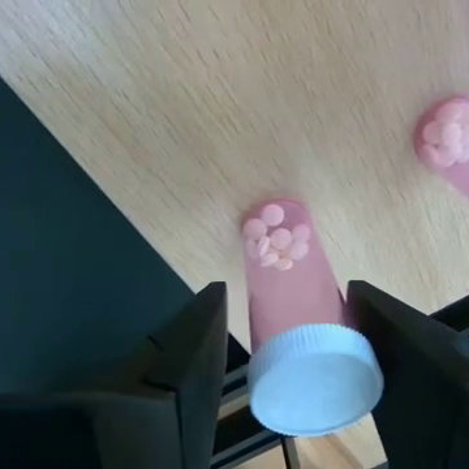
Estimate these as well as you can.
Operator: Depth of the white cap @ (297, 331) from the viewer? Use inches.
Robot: about 3.1 in
